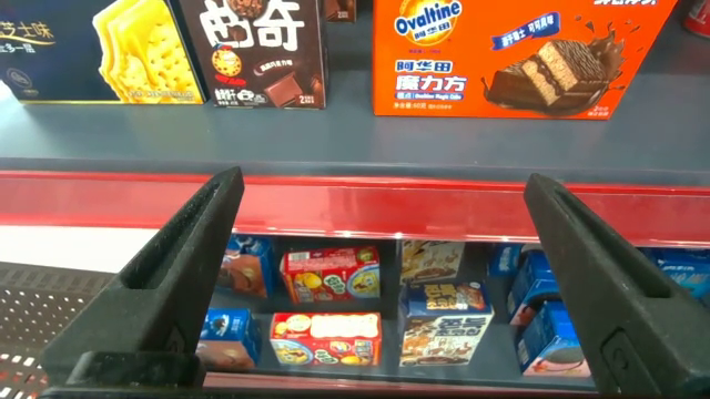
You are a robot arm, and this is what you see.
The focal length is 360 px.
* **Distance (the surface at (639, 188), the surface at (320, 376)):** 44.7 cm
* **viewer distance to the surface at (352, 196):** 22.6 cm
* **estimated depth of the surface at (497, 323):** 55.2 cm
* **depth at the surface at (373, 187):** 22.2 cm
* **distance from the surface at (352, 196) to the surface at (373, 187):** 1.5 cm
